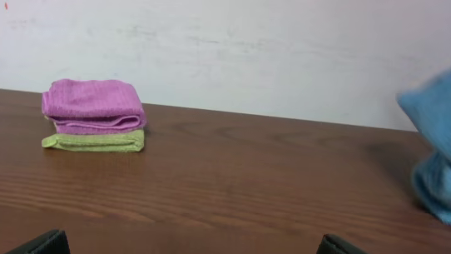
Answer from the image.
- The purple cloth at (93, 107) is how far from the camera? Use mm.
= 431
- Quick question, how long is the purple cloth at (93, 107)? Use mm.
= 153
